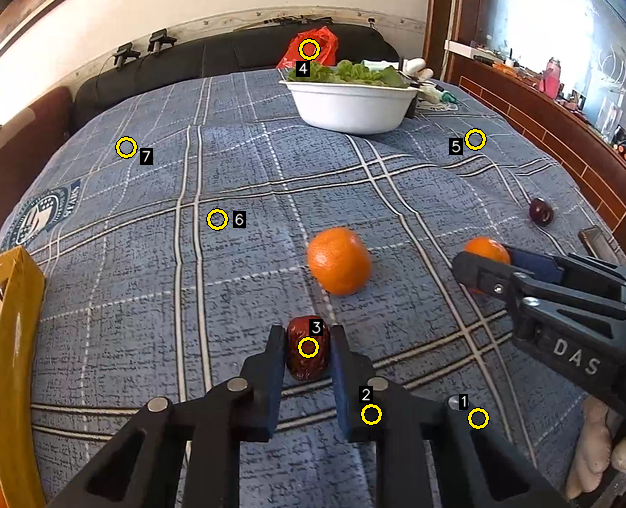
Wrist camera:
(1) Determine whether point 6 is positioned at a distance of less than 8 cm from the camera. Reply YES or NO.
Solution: NO
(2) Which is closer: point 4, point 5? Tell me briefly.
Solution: Closer: point 5
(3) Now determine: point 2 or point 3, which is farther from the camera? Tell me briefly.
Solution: Point 3, I'd say.
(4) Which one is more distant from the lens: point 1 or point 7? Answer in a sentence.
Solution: Point 7, it's more distant.
